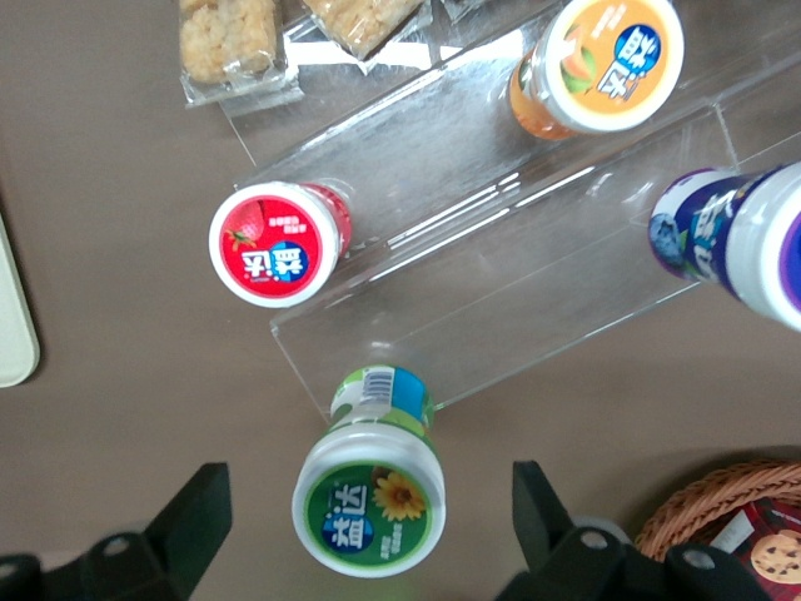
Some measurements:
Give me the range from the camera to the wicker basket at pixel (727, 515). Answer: around 37.5 centimeters
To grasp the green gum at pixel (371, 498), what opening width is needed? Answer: around 5.0 centimeters
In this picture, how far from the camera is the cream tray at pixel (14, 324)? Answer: around 39.8 centimeters
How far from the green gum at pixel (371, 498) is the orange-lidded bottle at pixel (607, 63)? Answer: around 18.7 centimeters
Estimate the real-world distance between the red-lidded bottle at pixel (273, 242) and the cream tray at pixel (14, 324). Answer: around 33.2 centimeters
